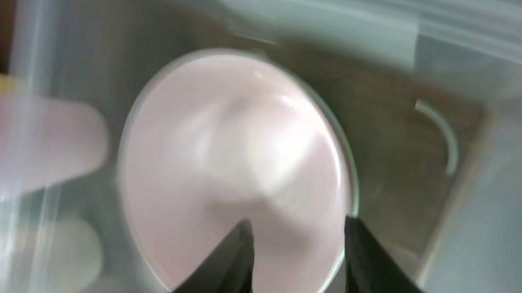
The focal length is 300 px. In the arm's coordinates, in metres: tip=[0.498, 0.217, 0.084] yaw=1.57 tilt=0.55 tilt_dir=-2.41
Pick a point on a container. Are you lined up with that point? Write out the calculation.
Container: pixel (400, 33)
Where the gripper would land: (337, 191)
Error right in the image ≈ 0.028 m
Error up in the image ≈ 0.081 m
Image right, in the arm's axes = (cos(yaw), sin(yaw)) = (cos(1.57), sin(1.57)) = (0.001, 1.000)
Image up, in the arm's axes = (-sin(yaw), cos(yaw)) = (-1.000, 0.001)
Move = error right × image right + error up × image up = 0.028 × (0.001, 1.000) + 0.081 × (-1.000, 0.001) = (-0.081, 0.028) m
New position = tip + move = (0.498, 0.217) + (-0.081, 0.028) = (0.417, 0.245) m
Distance to move = √((-0.081)² + 0.028²) = 0.086 m
Lined up (within 0.02 m)? 0.086 ≥ 0.02, so no
